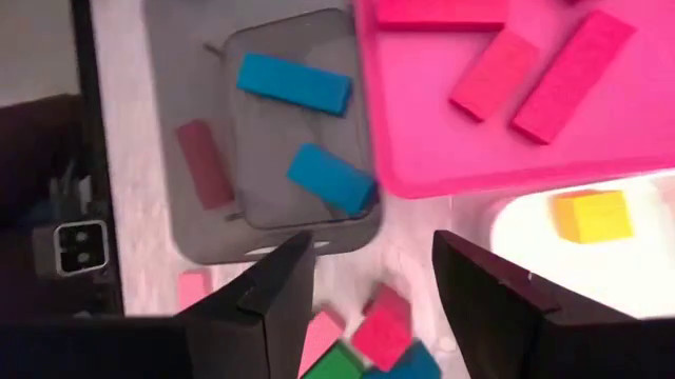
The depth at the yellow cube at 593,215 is 213mm.
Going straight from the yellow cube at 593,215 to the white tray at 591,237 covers 14mm.
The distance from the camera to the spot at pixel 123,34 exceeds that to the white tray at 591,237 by 111mm.
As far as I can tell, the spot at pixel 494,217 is 190mm from the camera.
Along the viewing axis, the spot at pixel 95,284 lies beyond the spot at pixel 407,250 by 62mm.
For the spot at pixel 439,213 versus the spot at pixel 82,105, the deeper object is the spot at pixel 82,105.
